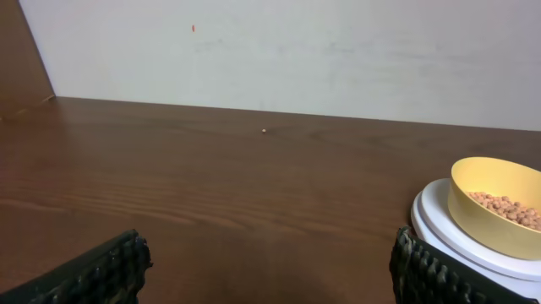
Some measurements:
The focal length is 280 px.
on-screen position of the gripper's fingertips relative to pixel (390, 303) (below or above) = above
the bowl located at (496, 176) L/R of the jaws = right
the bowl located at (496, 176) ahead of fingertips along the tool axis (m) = 0.198
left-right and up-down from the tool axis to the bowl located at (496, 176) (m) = right 0.258 and down 0.090
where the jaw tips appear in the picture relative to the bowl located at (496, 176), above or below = below
